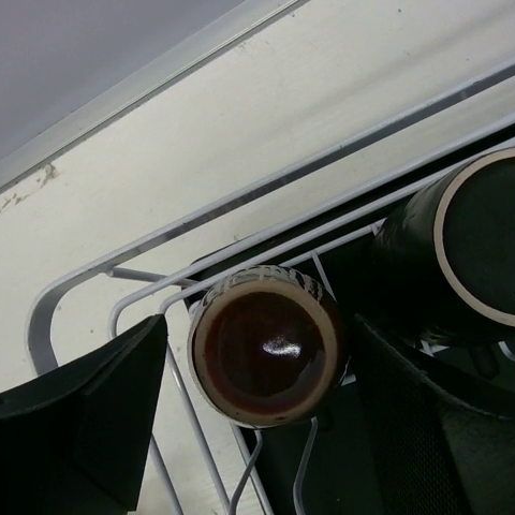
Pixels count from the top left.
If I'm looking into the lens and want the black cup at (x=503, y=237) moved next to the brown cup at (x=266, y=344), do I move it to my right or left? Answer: right
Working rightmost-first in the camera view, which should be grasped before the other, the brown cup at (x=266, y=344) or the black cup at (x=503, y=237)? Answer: the black cup
